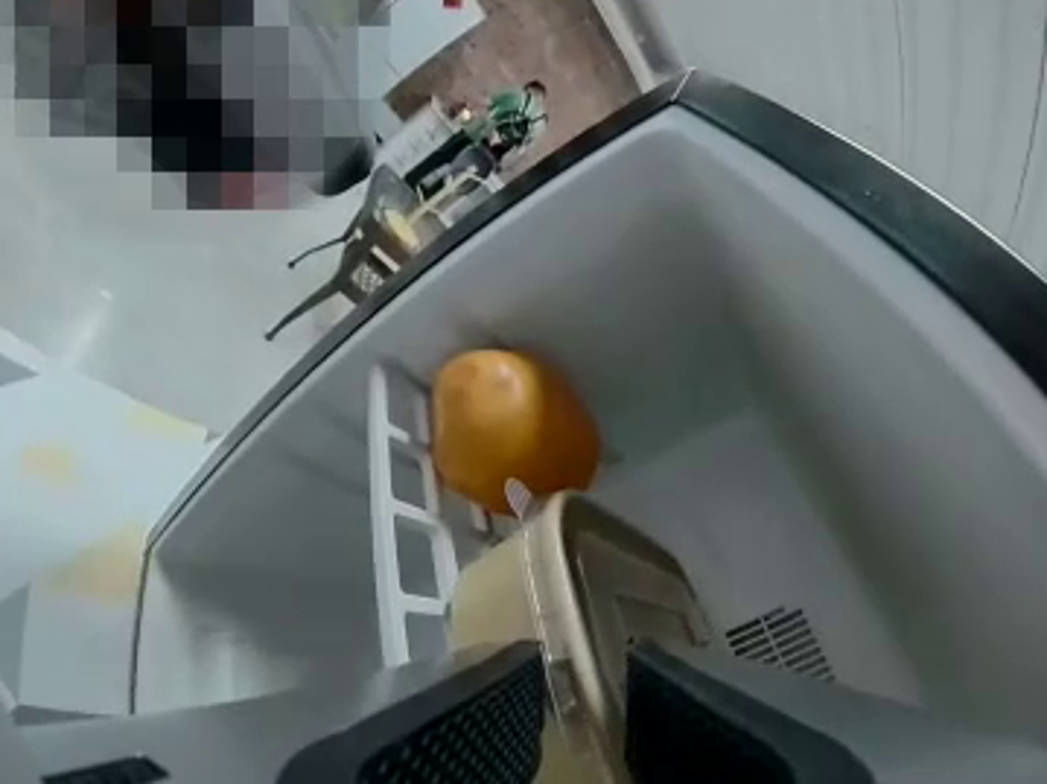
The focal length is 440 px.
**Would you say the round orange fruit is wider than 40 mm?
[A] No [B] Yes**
B

